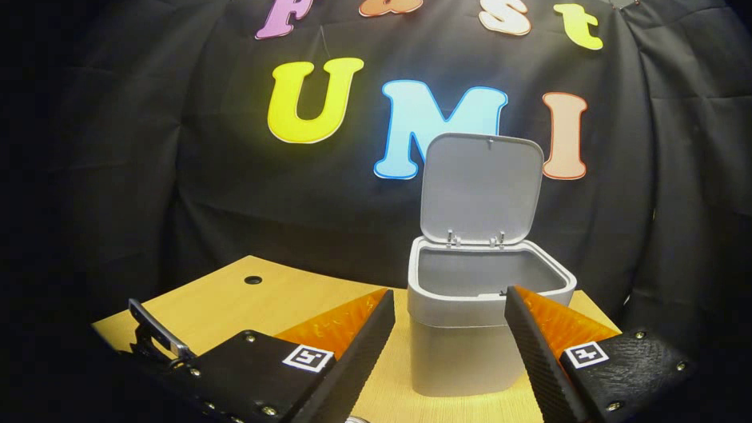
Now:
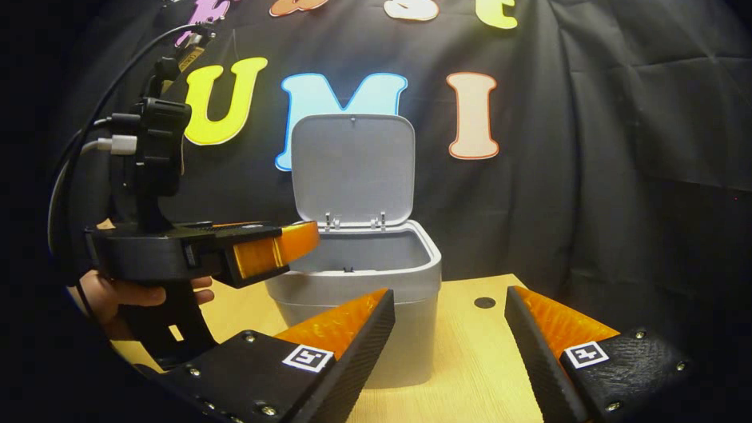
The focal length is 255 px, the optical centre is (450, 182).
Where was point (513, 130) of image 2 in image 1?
[598, 153]
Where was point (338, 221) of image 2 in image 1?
[459, 239]
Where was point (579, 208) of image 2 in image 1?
[649, 231]
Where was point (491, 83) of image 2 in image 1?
[582, 105]
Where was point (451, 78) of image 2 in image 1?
[546, 97]
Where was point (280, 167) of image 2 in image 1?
[378, 174]
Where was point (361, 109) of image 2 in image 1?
[464, 123]
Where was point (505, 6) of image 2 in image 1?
[590, 26]
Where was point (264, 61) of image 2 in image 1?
[359, 62]
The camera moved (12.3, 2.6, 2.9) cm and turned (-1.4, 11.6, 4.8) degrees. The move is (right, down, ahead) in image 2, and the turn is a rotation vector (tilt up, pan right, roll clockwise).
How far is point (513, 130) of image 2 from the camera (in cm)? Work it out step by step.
Same point in image 1: (598, 153)
Lens distortion: too large to triangulate
Estimated depth ~ 78.8 cm
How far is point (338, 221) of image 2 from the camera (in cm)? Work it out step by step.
Same point in image 1: (459, 239)
Lens distortion: too large to triangulate
Estimated depth ~ 38.3 cm
